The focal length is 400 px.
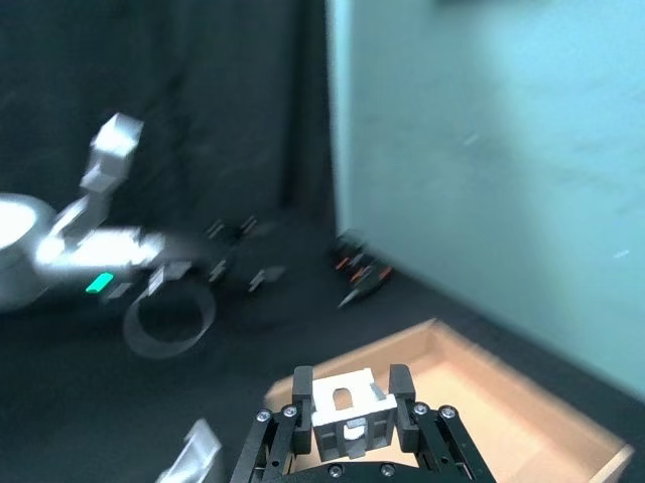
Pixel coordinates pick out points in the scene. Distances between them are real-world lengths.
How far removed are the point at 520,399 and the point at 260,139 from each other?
0.818m

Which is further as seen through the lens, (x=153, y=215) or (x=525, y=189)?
(x=153, y=215)

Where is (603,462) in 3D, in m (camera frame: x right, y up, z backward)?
(0.219, -0.172, -0.306)

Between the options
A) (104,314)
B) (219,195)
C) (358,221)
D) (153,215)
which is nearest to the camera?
(104,314)

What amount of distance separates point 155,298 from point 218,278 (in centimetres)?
18.1

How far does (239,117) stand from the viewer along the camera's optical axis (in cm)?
94.0

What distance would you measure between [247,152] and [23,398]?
71.7 centimetres

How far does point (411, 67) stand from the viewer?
2.932 ft

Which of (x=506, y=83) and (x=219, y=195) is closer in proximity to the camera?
(x=506, y=83)

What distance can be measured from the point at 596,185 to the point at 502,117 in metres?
0.207

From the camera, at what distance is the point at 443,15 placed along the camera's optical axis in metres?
0.796

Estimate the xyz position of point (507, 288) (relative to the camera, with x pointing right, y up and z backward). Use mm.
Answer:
(375, -94, -800)

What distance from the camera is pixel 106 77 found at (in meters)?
0.763

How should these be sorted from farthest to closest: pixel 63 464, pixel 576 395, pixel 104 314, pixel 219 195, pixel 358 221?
pixel 358 221 > pixel 219 195 > pixel 104 314 > pixel 576 395 > pixel 63 464

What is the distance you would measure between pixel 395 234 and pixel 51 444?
2.810 feet

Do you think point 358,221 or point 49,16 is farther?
point 358,221

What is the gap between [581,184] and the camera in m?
0.644

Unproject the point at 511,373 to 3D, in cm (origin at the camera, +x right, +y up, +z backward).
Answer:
(20.8, -14.5, -43.3)

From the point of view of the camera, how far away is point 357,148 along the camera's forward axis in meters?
1.114

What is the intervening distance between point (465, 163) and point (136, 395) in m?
0.724

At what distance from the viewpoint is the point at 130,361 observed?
17.13 inches

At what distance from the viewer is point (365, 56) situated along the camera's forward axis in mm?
1013

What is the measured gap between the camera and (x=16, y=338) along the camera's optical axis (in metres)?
0.465
